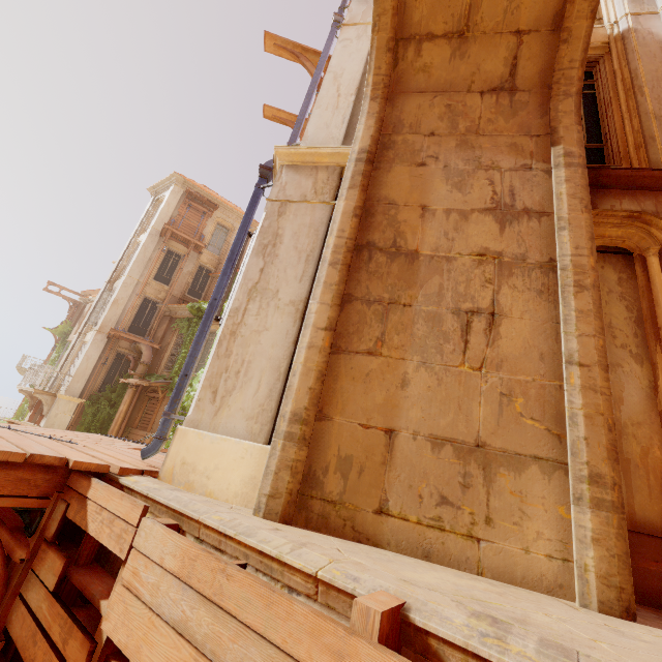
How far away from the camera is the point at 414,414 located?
3055 mm

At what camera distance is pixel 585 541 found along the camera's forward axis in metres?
2.40

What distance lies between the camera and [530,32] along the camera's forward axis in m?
4.37

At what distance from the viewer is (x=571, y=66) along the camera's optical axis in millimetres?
4215

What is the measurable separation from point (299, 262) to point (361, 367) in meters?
1.71

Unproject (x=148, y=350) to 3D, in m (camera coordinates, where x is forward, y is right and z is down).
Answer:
(19.12, -10.55, 1.11)

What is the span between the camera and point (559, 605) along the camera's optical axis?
2.18m

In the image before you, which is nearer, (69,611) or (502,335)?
(69,611)

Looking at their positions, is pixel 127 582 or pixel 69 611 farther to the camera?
pixel 69 611

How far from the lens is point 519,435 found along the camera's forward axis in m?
2.85

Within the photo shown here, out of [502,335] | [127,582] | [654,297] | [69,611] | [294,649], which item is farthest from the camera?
[654,297]

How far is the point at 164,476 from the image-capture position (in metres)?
3.32

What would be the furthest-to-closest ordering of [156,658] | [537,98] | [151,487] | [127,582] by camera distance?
[537,98], [151,487], [127,582], [156,658]

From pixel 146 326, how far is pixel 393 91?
69.5 ft

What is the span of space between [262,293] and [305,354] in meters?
1.23

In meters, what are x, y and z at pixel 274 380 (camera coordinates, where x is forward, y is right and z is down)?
(3.62, -0.62, 0.54)

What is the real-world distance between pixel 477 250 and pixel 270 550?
3412 mm

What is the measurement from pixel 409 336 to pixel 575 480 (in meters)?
1.75

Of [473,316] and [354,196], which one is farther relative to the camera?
[354,196]

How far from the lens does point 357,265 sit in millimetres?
3822

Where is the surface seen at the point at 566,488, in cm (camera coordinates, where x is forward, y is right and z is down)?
(265, 188, 126)

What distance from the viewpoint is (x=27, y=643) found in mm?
2273

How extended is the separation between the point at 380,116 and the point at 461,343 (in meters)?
3.49
